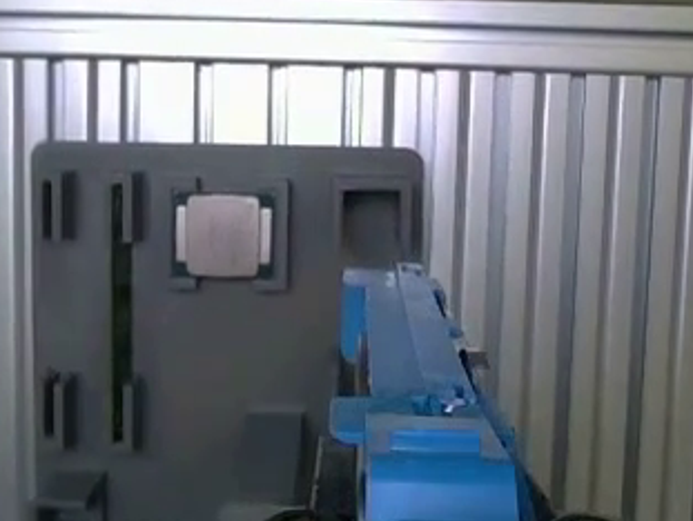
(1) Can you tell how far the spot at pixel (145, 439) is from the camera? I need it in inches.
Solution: It's 18.8 in away.
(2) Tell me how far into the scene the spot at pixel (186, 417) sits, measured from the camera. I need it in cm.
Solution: Somewhere near 47.7 cm.
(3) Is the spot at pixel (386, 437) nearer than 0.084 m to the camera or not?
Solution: nope
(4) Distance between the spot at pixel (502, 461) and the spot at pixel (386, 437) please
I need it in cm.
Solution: Around 1.6 cm.
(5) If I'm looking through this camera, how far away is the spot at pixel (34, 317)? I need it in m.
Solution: The camera is 0.467 m from the spot at pixel (34, 317).
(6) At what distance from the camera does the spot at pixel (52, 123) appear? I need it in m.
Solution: Looks like 0.458 m.
